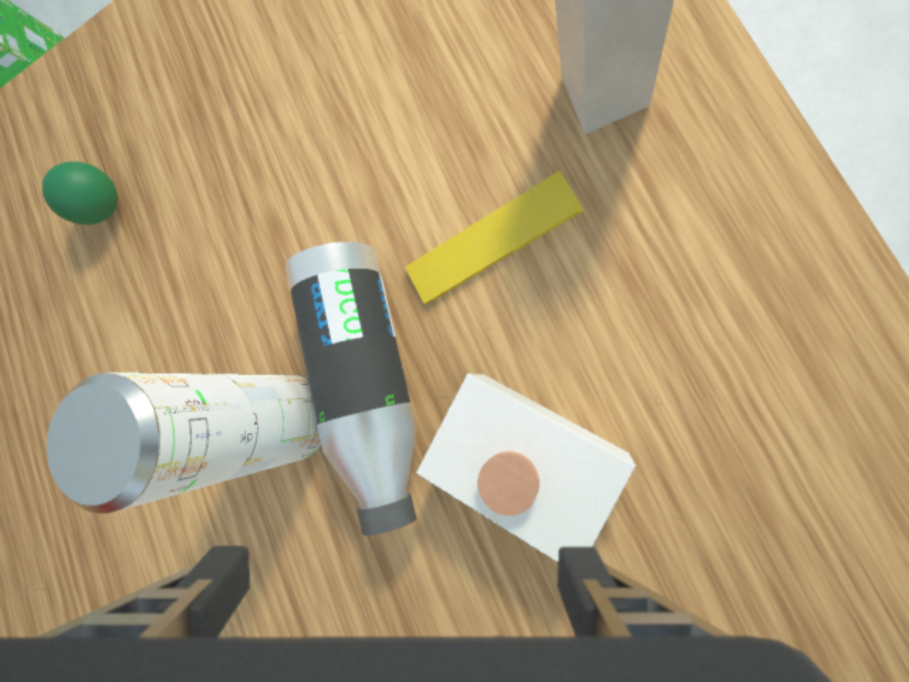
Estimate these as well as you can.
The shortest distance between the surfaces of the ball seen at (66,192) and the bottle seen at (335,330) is 16 cm.
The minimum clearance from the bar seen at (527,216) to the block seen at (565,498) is 5 cm.
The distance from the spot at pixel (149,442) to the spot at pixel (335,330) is 10 cm.
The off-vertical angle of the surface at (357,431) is 77°.
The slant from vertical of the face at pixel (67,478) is 90°.
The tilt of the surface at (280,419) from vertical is 0°.
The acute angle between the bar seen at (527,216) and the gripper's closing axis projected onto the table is 29°.
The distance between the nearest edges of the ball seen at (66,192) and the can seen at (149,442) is 17 cm.
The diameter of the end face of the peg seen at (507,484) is 3 cm.
